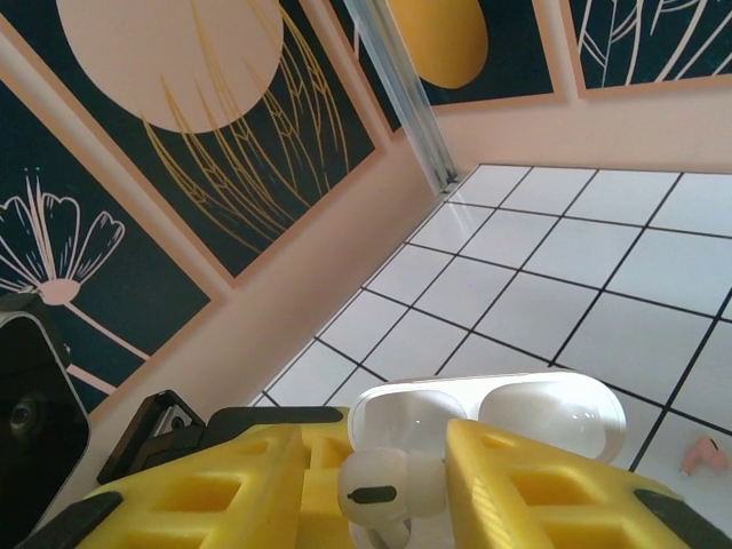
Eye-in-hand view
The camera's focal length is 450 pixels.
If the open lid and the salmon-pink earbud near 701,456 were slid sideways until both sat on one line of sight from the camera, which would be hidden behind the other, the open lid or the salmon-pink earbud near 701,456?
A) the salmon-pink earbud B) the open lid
A
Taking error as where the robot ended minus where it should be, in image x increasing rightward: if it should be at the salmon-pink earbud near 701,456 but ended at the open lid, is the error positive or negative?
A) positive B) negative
B
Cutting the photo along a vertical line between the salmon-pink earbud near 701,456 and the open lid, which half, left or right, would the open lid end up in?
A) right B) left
B
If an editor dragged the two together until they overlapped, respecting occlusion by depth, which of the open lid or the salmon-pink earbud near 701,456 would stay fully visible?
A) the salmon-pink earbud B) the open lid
B
